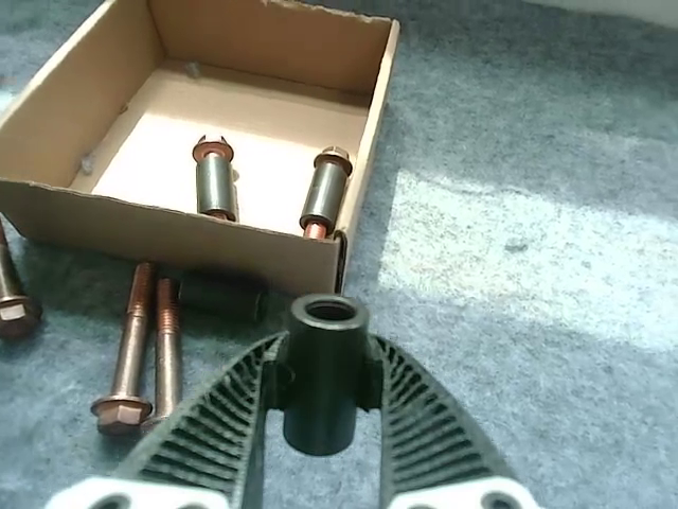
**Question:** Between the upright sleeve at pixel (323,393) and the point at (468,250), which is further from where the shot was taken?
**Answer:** point at (468,250)

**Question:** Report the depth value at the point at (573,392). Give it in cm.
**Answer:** 20.3

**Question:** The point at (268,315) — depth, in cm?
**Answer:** 21.2

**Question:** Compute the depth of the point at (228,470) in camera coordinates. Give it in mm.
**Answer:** 79

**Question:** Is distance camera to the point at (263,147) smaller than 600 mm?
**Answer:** yes

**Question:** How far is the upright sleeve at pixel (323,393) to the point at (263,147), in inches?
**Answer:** 7.4

